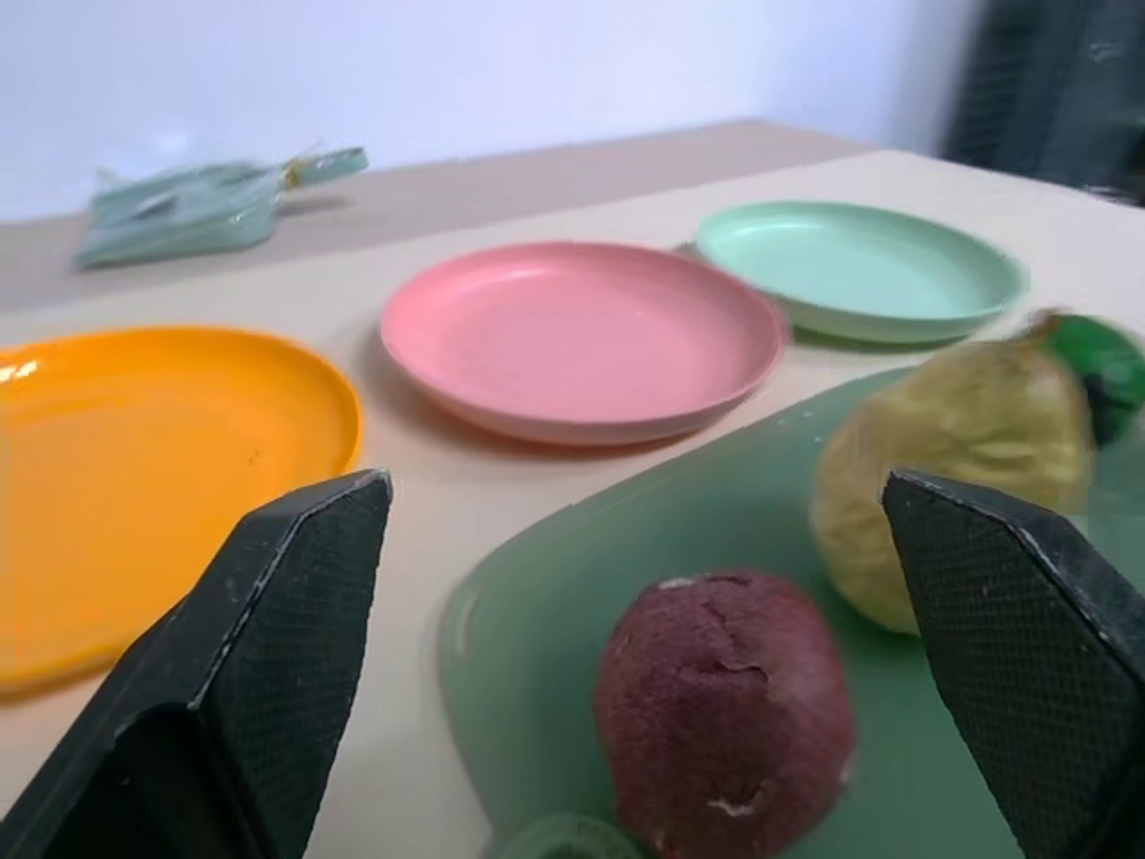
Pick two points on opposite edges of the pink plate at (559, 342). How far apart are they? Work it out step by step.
Physical size ~ 18.0 cm
Opposite edges: (379, 333), (781, 355)
Apparent size = sqrt((781 - 379)**2 + (355 - 333)**2) = 403 px
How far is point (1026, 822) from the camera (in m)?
0.071
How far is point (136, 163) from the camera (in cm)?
52.5
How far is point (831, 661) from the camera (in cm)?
13.6
